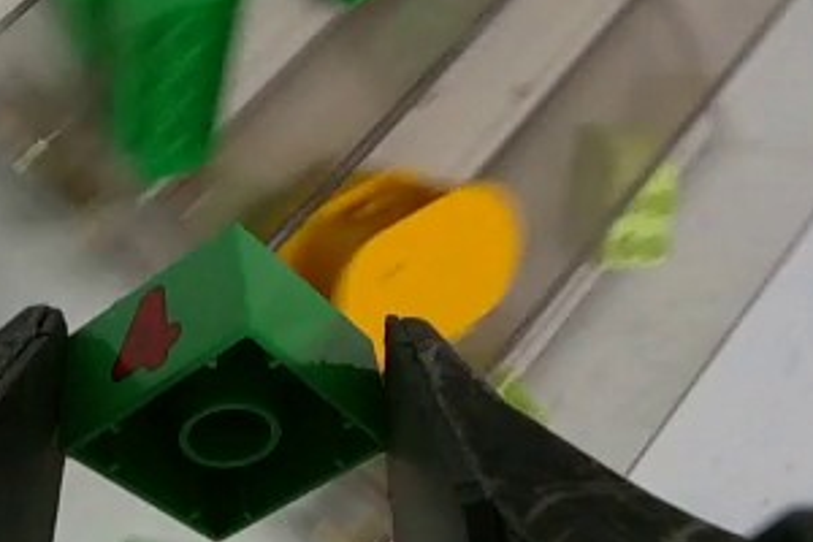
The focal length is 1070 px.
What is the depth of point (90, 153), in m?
0.220
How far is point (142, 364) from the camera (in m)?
0.132
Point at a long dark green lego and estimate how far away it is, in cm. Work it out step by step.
Pixel: (223, 397)
Endpoints: (103, 473), (340, 316)
Span in pixels = √((340 - 103)² + (473 - 316)²) = 284 px
Real span ≈ 3.7 cm
Depth = focal length × real span / span in pixels = 1070 × 3.7 / 284 = 13.9 cm
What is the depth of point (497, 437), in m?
0.097
